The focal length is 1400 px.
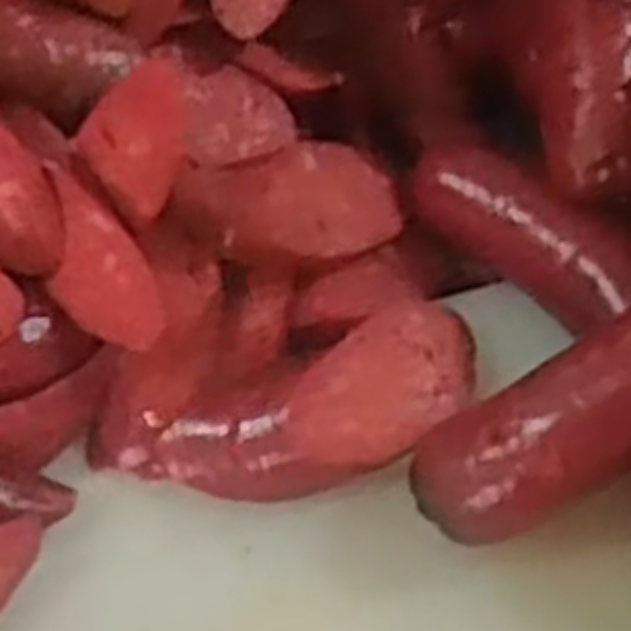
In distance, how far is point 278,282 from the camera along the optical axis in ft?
1.447

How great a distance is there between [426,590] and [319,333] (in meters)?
0.088

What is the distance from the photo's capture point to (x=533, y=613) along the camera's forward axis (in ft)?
1.351

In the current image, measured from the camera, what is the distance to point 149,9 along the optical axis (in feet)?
1.479

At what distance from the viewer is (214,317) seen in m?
0.436

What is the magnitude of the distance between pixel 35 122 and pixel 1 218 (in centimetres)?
3.3

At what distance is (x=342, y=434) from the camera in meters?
0.417

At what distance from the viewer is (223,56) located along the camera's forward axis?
462 millimetres

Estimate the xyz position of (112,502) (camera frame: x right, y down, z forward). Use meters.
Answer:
(-0.062, 0.057, 0.420)

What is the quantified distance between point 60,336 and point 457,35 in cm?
20.1

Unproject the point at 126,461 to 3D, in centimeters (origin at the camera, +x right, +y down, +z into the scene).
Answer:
(-6.0, 4.7, 44.2)

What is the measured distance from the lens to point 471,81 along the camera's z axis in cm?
53.0

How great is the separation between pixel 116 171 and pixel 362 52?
13.7cm

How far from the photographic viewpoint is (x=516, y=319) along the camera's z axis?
18.93 inches

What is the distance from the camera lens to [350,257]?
0.453 m

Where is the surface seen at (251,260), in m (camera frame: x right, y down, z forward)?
(-0.020, -0.017, 0.434)

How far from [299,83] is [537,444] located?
0.155 m

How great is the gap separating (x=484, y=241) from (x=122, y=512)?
148 mm
